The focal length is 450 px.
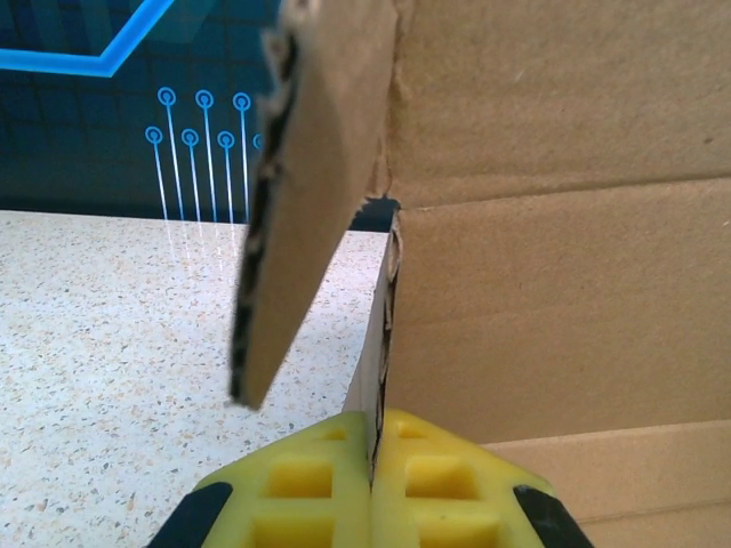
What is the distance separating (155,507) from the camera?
0.217 meters

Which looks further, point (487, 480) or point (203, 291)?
point (203, 291)

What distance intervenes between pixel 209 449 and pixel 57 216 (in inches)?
14.30

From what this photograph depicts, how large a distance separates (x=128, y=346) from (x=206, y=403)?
8.3 centimetres

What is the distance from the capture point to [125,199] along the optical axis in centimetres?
48.9

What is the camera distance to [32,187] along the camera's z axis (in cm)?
48.0

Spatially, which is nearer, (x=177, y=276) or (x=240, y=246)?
(x=177, y=276)

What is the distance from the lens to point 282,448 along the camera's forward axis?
73 mm

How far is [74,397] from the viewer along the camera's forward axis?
0.881ft

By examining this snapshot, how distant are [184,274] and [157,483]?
20.5 cm

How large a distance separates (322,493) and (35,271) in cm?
41.7

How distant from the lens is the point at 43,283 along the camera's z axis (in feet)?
1.198

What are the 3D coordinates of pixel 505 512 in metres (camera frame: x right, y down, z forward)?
(0.018, 0.031, 0.056)

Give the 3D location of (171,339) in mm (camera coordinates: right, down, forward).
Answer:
(-140, 48, 320)

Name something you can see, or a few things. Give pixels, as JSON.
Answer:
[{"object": "plain brown cardboard box", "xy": [548, 287]}]

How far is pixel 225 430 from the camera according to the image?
257 millimetres

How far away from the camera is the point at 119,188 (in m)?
0.483

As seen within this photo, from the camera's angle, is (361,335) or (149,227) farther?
(149,227)
